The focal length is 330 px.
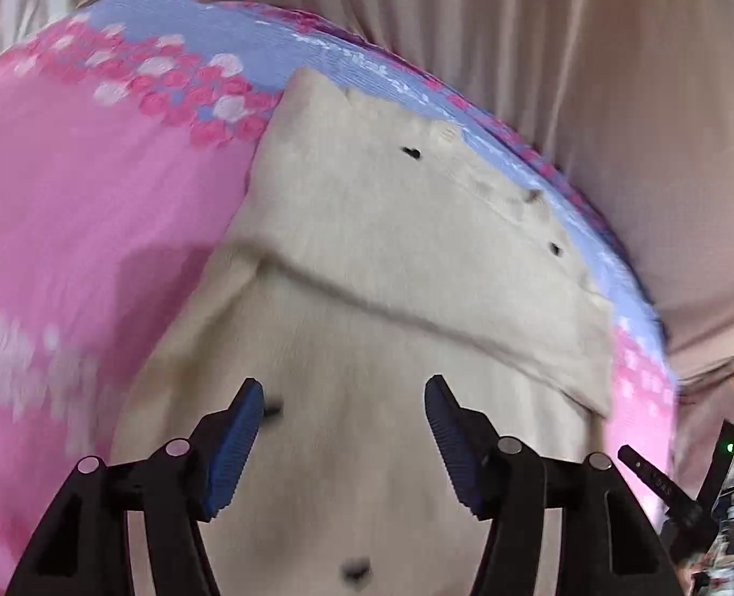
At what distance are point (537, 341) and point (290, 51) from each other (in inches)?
16.94

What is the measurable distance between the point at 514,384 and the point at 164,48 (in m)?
0.51

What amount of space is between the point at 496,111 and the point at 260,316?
48.7 centimetres

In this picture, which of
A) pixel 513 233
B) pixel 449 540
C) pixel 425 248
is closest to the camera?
pixel 449 540

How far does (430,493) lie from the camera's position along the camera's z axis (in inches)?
7.62

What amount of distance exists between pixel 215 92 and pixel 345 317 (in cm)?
23.9

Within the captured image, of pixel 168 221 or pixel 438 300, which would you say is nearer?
pixel 168 221

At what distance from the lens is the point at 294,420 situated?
6.90 inches

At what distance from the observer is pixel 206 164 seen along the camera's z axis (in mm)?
215

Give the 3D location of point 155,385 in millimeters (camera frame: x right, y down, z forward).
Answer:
(-113, 47, 147)

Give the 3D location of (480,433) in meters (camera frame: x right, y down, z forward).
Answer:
(0.032, 0.037, 0.082)

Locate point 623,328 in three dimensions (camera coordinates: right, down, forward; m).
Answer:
(0.473, 0.055, 0.470)

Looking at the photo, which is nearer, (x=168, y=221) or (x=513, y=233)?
(x=168, y=221)

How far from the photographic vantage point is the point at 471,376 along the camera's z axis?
267 mm

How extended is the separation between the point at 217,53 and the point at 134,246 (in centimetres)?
24.8

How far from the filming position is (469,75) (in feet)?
1.33

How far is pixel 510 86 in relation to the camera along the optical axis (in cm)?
38.5

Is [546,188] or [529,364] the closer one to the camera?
[529,364]

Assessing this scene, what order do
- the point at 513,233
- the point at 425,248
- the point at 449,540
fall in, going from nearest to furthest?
the point at 449,540 → the point at 425,248 → the point at 513,233

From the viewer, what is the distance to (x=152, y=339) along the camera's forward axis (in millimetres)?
163

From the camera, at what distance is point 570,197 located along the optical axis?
52.2cm

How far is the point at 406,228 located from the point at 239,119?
17.3cm

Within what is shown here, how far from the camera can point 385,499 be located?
7.05 inches
